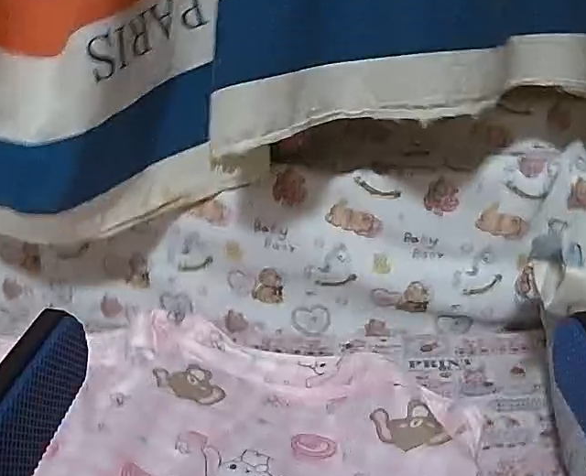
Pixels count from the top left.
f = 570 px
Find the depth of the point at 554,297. 316 mm
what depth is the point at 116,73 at 403 mm
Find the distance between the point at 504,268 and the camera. 478 mm
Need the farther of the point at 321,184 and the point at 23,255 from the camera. the point at 23,255
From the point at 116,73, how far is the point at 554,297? 347 mm
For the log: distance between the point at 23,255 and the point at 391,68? 418 mm
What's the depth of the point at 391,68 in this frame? 382 mm
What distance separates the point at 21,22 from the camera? 425 mm
